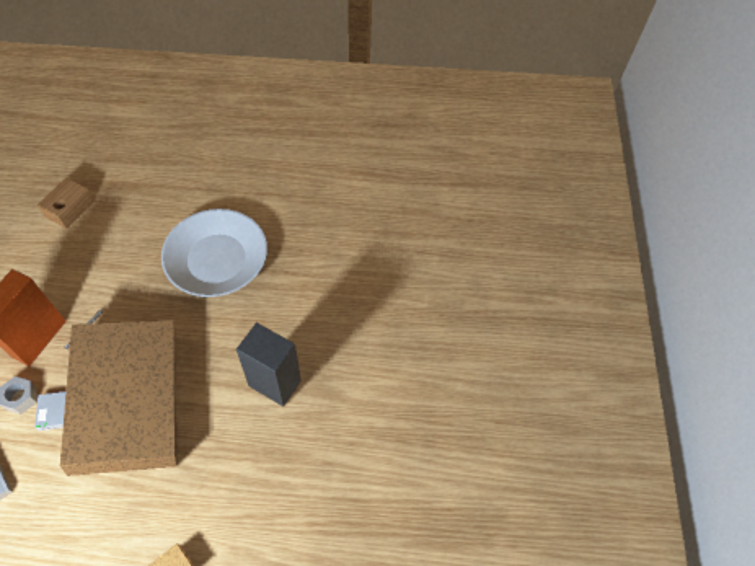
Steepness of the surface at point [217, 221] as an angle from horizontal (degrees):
32
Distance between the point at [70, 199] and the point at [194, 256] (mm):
205
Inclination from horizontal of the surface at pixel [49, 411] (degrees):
0
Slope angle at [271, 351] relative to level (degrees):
0
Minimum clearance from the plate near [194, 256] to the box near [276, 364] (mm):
105
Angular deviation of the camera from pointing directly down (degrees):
31
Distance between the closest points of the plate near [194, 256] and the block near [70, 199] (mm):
150
